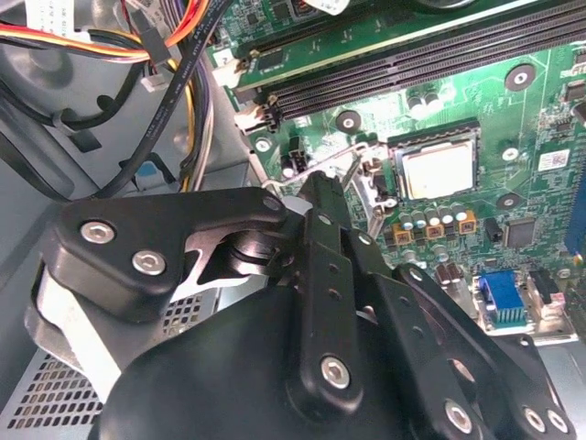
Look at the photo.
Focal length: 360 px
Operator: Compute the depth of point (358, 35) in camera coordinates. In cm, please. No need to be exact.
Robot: 12
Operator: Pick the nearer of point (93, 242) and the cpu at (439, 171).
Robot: point (93, 242)
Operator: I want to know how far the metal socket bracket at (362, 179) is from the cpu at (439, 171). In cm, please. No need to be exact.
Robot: 4
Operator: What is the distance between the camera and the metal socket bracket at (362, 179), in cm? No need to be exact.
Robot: 19
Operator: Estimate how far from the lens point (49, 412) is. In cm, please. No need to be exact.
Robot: 13
